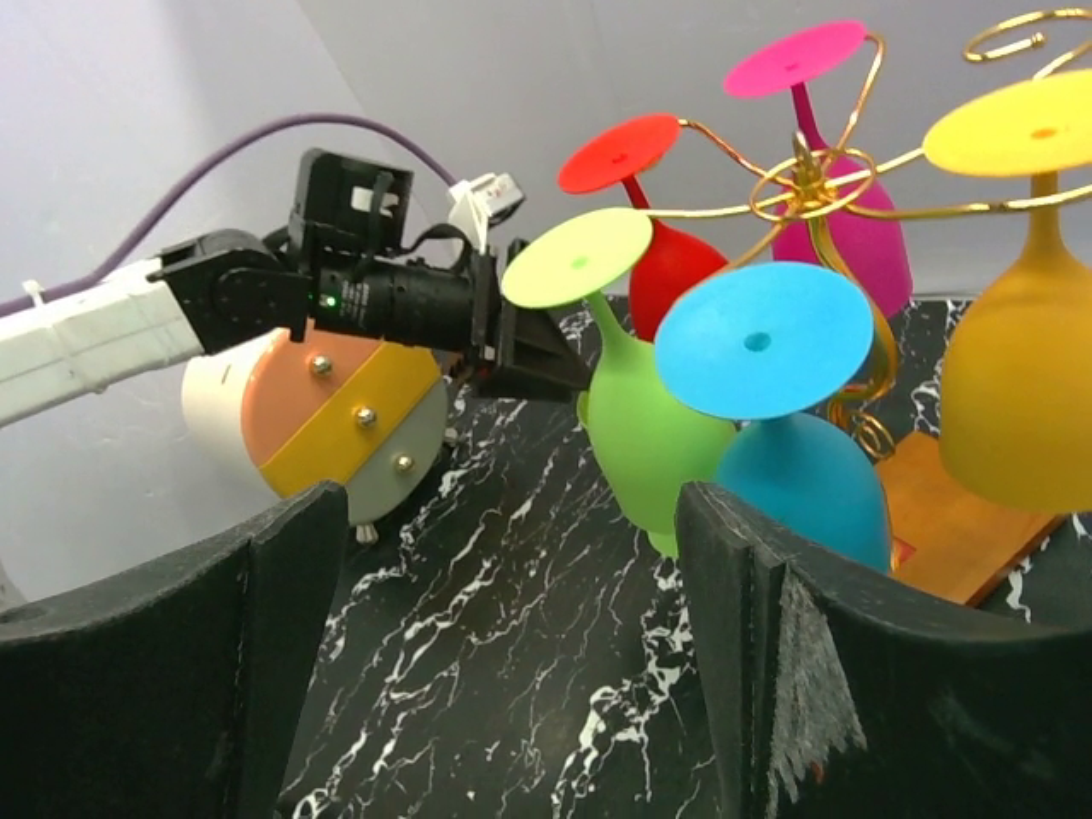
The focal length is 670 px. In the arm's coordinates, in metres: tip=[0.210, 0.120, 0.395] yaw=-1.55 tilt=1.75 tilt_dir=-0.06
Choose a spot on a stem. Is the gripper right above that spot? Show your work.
Stem: at (802, 103)
Going straight down, the gripper lands: below the picture
Offset right in the picture ≈ 0.147 m
Offset up in the picture ≈ 0.292 m
Picture right, in the arm's axes = (cos(yaw), sin(yaw)) = (cos(-1.55), sin(-1.55)) = (0.021, -1.000)
Picture up, in the arm's axes = (-sin(yaw), cos(yaw)) = (1.000, 0.021)
Move = offset right × picture right + offset up × picture up = 0.147 × (0.021, -1.000) + 0.292 × (1.000, 0.021) = (0.295, -0.141) m
New position = tip + move = (0.210, 0.120) + (0.295, -0.141) = (0.505, -0.021) m
Distance to move = √(0.295² + (-0.141)²) = 0.327 m
Lined up (within 0.02 m)? 0.327 ≥ 0.02, so no
